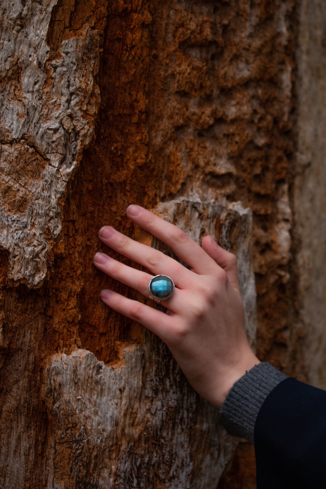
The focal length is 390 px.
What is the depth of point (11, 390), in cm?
35.1
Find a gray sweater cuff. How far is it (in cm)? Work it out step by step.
Pixel: (248, 400)
Opposite edges: (228, 432), (269, 364)
Size in the image = √((269 − 228)² + (432 − 364)²) = 79 px
Physical size ≈ 7.2 cm
Distance = focal length × physical size ÷ size in the image = 390 × 7.2 ÷ 79 = 35.5 cm
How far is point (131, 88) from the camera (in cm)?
38.4
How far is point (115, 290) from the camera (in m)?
0.383
